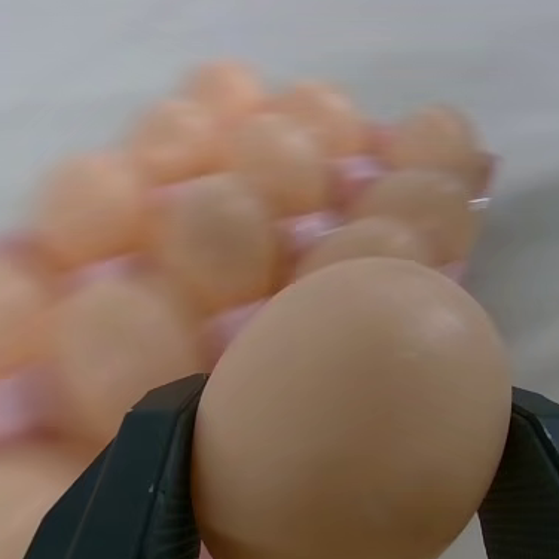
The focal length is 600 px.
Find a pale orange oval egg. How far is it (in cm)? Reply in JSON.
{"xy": [353, 415], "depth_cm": 7.2}
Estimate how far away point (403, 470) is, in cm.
7.2
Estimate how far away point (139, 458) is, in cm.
6.9
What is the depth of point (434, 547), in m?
0.077
